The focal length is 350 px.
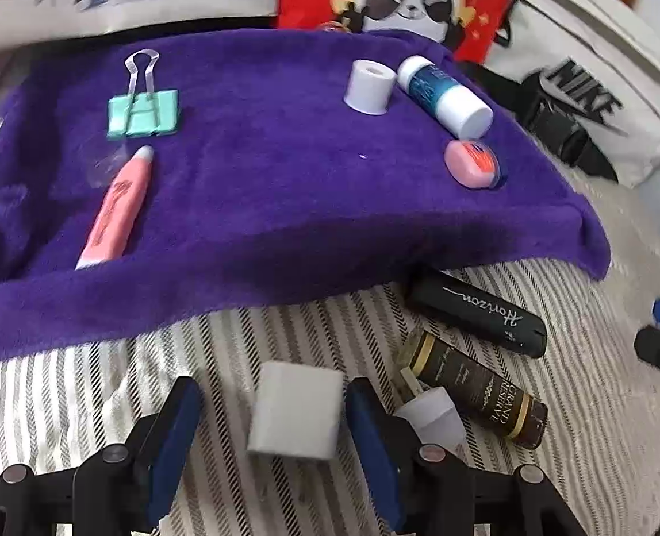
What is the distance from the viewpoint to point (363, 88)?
0.217 m

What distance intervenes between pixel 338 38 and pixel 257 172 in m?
0.160

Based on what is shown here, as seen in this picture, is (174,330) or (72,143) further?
(72,143)

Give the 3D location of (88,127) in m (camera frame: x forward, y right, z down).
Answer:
(0.171, -0.146, -0.093)

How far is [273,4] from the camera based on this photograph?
0.733ft

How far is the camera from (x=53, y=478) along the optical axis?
54mm

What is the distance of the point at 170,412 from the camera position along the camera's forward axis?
85 mm

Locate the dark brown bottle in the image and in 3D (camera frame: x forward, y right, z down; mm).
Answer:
(474, 390), at (127, 59, 47)

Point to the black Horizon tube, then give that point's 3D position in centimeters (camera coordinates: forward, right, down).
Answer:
[477,317], at (14.7, 6.6, 2.1)

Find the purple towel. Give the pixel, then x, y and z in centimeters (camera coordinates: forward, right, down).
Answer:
(278, 196), at (16.7, -2.4, -3.5)

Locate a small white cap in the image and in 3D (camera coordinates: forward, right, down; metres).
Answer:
(432, 413), at (0.108, 0.036, 0.048)

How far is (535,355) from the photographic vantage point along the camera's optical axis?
0.491 feet

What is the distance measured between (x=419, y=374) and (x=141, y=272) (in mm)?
104

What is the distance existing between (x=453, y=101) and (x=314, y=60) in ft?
0.363

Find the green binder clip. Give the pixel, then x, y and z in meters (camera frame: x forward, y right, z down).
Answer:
[144,110], at (0.170, -0.103, -0.095)

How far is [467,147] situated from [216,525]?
229mm

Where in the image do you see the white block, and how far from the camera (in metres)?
(295, 409), 0.102 metres

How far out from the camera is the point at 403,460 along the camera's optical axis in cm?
7.4

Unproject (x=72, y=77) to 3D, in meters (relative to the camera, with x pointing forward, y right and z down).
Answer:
(0.173, -0.172, -0.142)

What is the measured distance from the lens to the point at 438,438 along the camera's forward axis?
0.350 ft

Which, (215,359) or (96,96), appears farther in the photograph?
(96,96)

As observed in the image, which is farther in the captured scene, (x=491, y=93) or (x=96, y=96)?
(x=491, y=93)

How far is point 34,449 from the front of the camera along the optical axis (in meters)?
0.084
